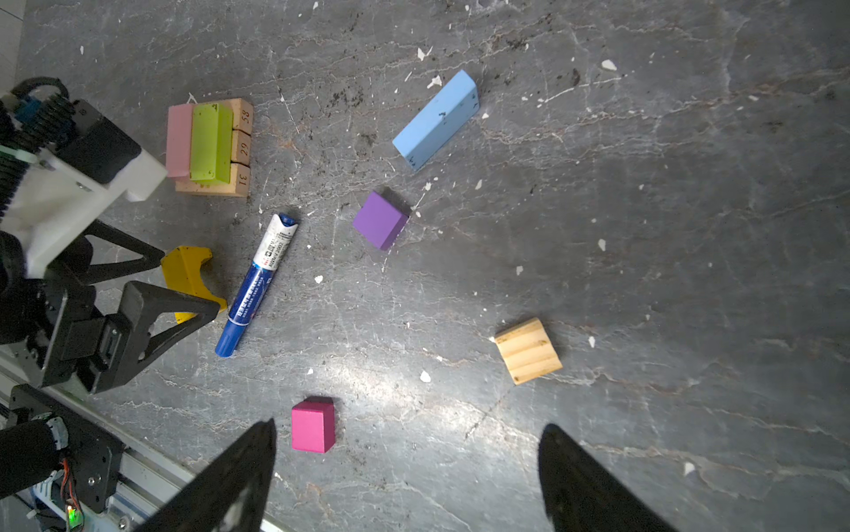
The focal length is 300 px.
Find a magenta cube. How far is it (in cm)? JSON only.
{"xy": [312, 424], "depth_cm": 22.7}
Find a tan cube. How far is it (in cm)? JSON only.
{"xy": [529, 350], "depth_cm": 18.2}
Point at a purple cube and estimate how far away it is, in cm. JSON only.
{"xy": [381, 220], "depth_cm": 21.4}
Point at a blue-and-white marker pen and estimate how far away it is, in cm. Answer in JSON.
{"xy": [257, 280], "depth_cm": 24.4}
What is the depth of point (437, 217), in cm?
21.7
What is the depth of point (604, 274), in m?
0.183
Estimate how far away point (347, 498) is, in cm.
23.3
